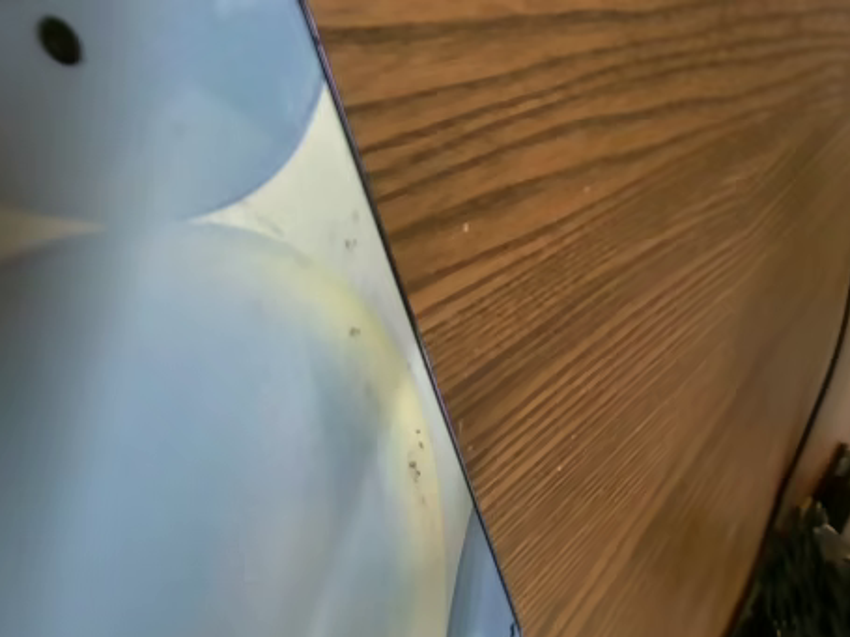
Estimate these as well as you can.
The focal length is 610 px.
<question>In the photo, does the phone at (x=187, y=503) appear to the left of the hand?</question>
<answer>Yes</answer>
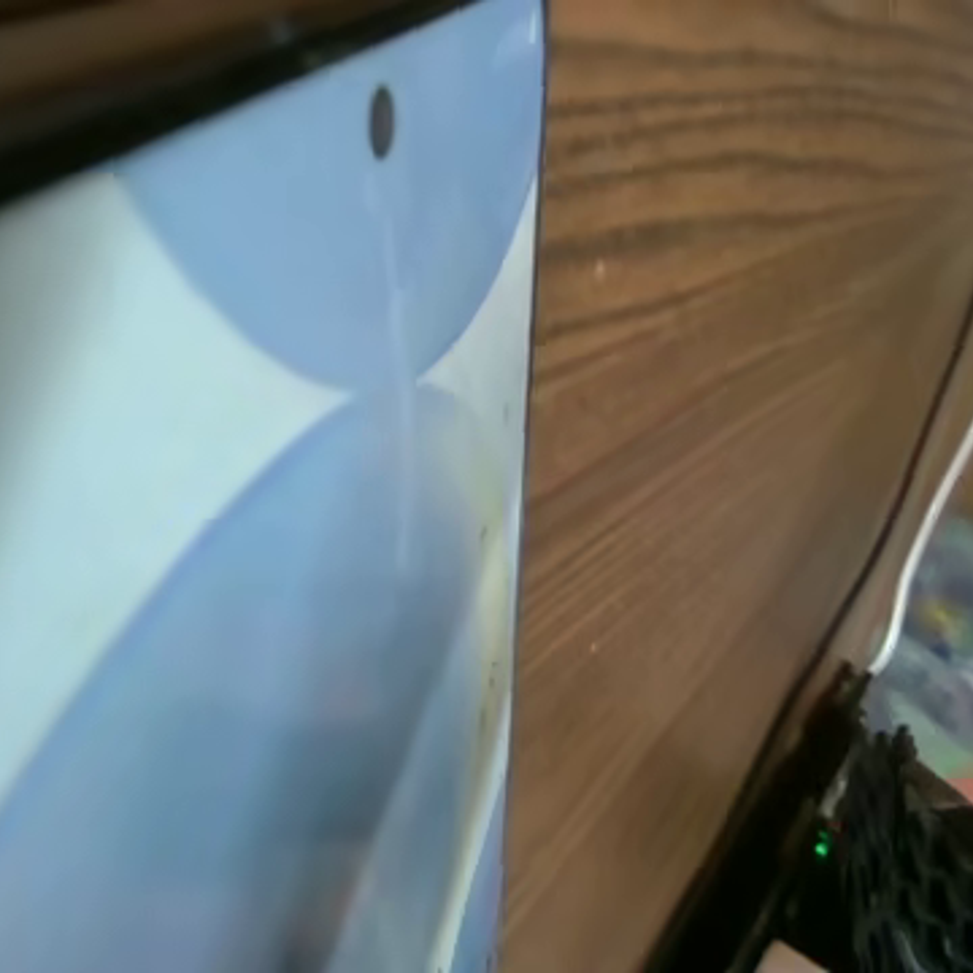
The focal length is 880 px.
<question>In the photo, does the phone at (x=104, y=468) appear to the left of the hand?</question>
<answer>Yes</answer>
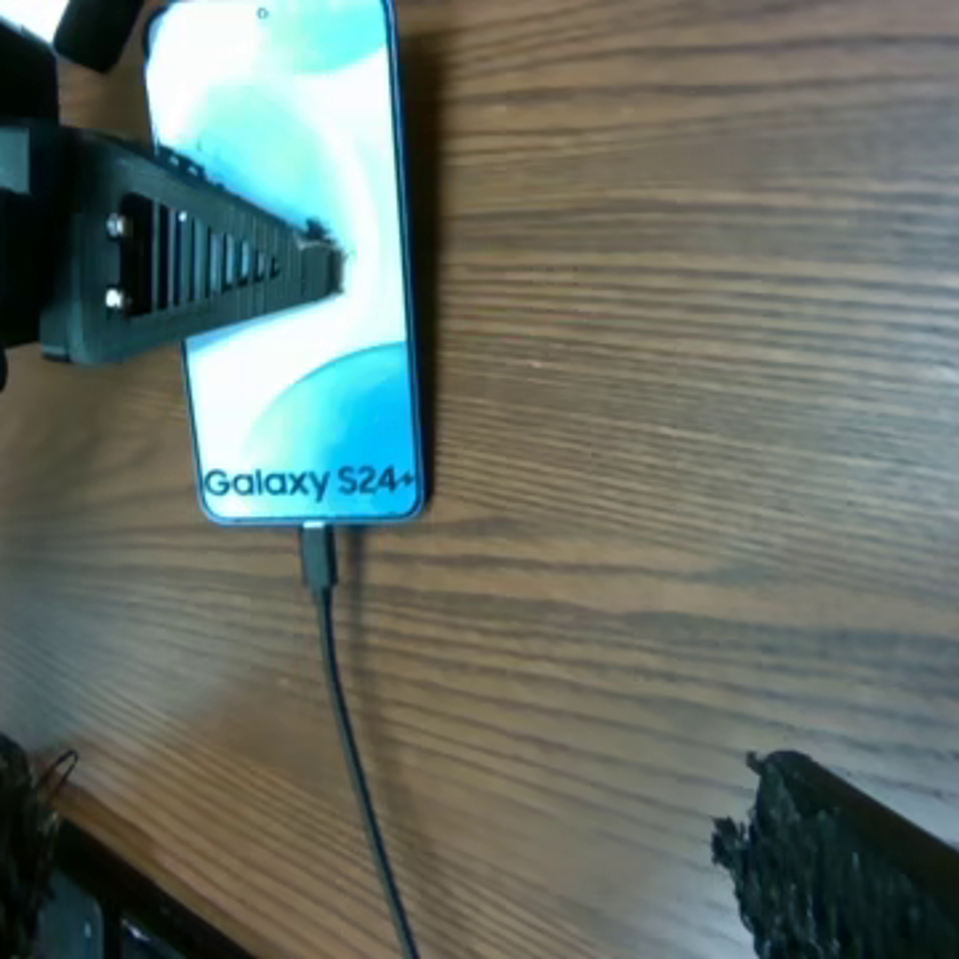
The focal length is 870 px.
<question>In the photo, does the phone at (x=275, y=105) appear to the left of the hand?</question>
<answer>Yes</answer>
